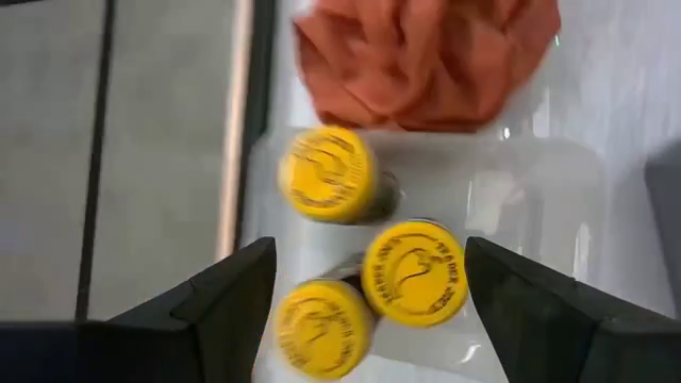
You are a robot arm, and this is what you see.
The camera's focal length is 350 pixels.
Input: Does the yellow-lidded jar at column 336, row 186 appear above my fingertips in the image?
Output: Yes.
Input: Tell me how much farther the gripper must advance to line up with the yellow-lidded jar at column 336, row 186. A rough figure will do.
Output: About 6 cm, forward only.
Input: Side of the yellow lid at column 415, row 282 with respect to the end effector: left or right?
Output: Right for the yellow lid at column 415, row 282.
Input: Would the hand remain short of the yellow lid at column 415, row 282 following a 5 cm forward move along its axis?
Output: no
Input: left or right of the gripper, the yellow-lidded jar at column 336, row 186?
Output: I'm going with left.
